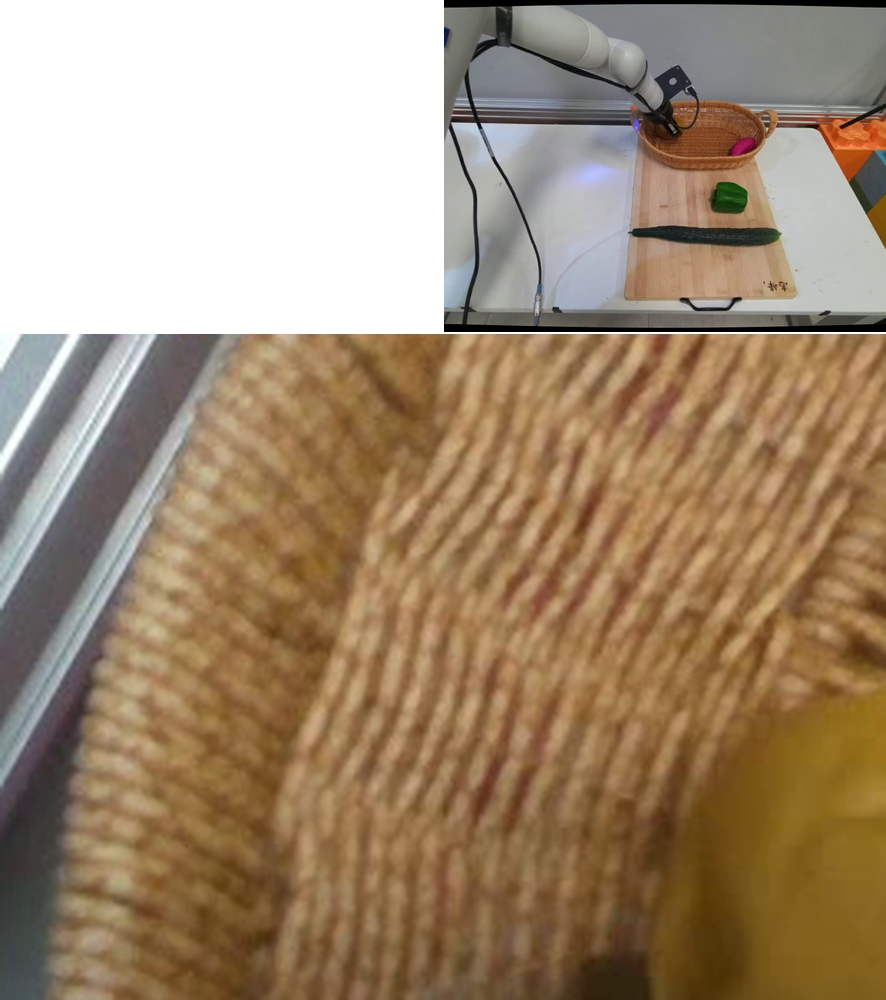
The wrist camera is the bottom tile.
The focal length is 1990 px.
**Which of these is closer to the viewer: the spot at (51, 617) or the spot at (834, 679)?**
It's the spot at (834, 679).

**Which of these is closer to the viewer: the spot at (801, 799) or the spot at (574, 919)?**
It's the spot at (801, 799).

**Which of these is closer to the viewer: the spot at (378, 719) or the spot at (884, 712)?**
It's the spot at (884, 712).

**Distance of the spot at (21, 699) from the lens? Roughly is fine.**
About 38 centimeters.

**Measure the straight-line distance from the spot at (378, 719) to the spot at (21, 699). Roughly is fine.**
Around 18 centimeters.

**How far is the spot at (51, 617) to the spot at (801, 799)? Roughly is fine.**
They're about 24 centimeters apart.

